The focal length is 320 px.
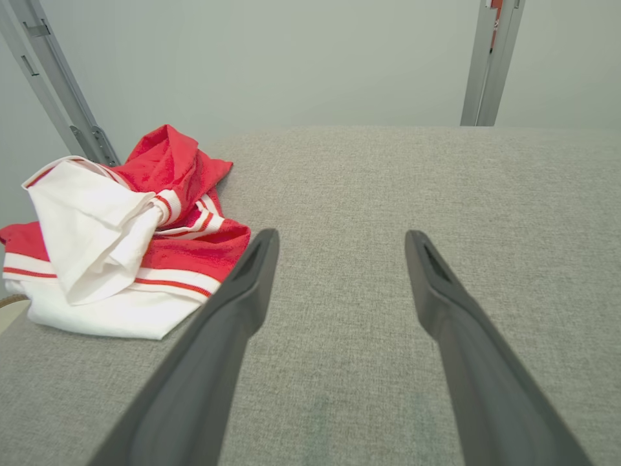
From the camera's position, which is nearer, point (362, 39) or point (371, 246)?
point (371, 246)

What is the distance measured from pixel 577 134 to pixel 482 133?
0.364ft

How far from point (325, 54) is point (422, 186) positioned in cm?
50.5

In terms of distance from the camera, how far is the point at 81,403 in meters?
0.178

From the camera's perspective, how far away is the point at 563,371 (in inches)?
5.88

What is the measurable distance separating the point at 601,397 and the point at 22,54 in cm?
85.9

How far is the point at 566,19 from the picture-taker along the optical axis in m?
0.504

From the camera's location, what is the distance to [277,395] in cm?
16.5

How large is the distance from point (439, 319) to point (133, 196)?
237mm

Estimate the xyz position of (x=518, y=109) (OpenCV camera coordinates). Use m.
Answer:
(0.435, -0.258, 0.622)

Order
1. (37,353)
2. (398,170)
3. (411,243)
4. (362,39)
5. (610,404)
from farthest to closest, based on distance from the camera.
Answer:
1. (362,39)
2. (398,170)
3. (37,353)
4. (610,404)
5. (411,243)

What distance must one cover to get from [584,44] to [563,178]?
19.05 inches

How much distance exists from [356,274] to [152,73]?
2.655 feet

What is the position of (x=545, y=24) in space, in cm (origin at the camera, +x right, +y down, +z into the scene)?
(42.3, -37.6, 51.8)

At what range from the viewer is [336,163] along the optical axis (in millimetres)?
327

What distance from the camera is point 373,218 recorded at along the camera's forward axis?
251 millimetres

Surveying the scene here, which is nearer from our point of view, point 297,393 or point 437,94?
point 297,393

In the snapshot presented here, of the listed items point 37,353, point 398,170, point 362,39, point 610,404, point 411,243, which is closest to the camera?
point 411,243

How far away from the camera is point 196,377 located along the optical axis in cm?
6.3

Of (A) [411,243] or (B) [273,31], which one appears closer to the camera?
(A) [411,243]

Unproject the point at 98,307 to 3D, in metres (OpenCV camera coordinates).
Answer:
(-0.134, 0.047, 0.209)

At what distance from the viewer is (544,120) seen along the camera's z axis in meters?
0.622

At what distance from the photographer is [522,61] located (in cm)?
56.5
